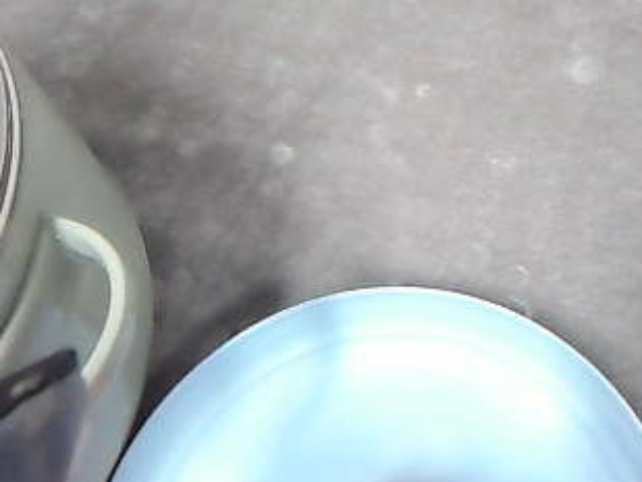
**What is the depth value of pixel (589, 406) in cm?**
33.1 cm

**How far away from the viewer does pixel (453, 451) sit in cm?**
34.7 cm

**how much behind pixel (34, 250) is pixel (501, 478)
Measure in cm.**
5.8 cm

**Who's closer to the camera, pixel (246, 106) or pixel (42, 341)?**
Pixel (42, 341)

